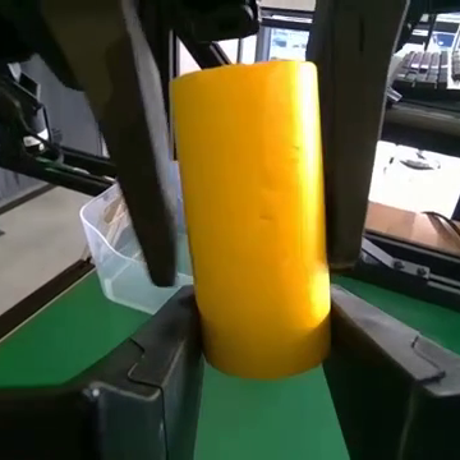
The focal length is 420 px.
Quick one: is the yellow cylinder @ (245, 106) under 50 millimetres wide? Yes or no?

yes

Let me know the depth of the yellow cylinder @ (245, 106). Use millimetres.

Somewhere near 72 millimetres.

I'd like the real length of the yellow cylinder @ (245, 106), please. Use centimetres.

Best guess, 5.9 centimetres.

